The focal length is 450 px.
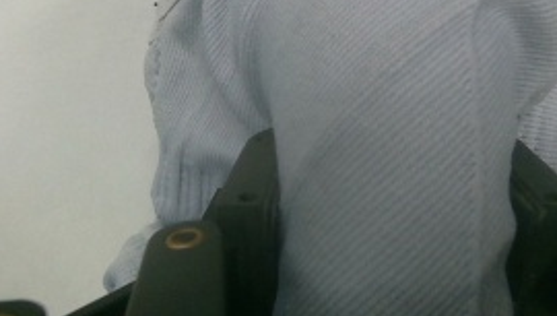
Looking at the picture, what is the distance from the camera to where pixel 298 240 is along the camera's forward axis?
0.259ft

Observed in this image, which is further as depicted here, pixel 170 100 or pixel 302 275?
pixel 170 100

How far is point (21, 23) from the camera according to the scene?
0.23 m

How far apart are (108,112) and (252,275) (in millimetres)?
170

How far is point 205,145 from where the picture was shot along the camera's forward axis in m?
0.12

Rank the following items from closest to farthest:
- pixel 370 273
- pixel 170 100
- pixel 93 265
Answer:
pixel 370 273 < pixel 170 100 < pixel 93 265

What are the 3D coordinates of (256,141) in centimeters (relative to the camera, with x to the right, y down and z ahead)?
(-0.4, -0.4, 9.8)

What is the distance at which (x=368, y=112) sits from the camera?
0.244 ft

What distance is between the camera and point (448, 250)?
6.9cm

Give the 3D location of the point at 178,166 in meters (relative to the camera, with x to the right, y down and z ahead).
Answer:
(-0.027, 0.002, 0.128)

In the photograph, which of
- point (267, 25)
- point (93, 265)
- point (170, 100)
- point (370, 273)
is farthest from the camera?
point (93, 265)

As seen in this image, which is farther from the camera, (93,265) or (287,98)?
(93,265)

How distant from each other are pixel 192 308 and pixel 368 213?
3.1 centimetres

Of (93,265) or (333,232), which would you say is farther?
(93,265)

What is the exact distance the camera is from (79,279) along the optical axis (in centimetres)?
21.0

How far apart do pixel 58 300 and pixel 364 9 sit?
190 millimetres

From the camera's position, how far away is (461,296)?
0.07 m

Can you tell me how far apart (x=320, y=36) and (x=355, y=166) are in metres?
0.03

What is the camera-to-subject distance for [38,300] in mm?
207

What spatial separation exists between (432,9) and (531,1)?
22mm

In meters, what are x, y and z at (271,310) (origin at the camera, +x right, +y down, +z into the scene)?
(-0.001, 0.026, 0.080)

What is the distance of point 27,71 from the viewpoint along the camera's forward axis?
8.83 inches
